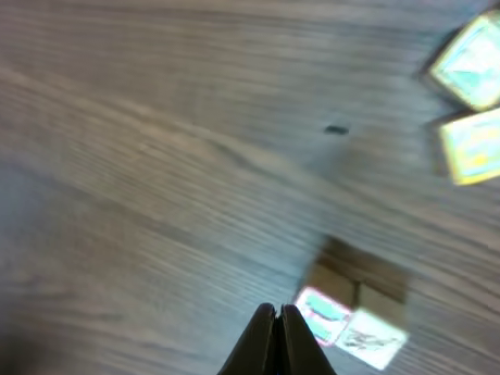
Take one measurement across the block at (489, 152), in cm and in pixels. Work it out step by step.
True size ≈ 2.9 cm
Edge pixels: (479, 114), (496, 176)
Size in pixels = √((496 - 479)² + (176 - 114)²) = 64 px
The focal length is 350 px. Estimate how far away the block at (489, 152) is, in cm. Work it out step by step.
Depth = focal length × true size / size in pixels = 350 × 2.9 / 64 = 15.9 cm
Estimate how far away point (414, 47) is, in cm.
17.9
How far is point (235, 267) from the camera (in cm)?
23.9
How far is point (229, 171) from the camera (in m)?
0.22
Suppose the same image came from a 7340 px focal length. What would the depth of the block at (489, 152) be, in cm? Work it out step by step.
Depth = focal length × true size / size in pixels = 7340 × 2.9 / 64 = 332.6 cm
